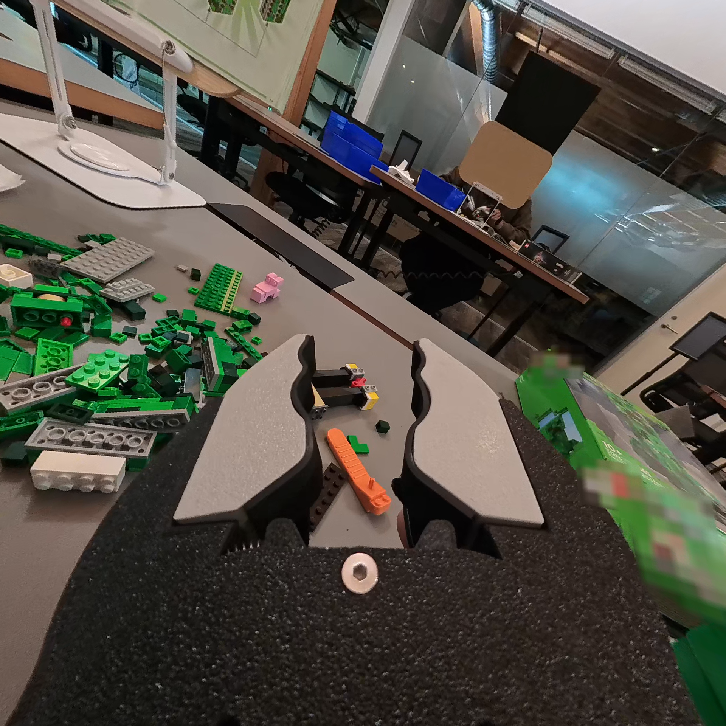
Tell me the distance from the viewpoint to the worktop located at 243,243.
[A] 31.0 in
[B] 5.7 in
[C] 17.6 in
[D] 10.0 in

[C]

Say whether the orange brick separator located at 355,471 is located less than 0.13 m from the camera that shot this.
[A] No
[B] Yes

[A]

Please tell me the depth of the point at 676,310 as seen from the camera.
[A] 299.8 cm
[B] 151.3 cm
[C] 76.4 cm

[A]

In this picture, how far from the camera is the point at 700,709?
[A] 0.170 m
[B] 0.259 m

[A]

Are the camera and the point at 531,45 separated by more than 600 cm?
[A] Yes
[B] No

[B]

